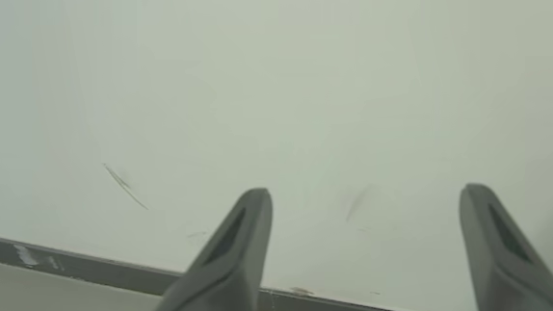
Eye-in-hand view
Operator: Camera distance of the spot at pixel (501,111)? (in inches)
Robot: 12.8 in
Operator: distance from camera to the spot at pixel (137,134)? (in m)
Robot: 0.480 m
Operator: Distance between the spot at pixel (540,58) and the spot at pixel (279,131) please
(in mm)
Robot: 210 mm
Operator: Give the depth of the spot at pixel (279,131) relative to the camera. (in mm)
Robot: 413 mm
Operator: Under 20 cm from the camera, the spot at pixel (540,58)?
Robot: No
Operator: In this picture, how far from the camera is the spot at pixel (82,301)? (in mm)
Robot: 625 mm
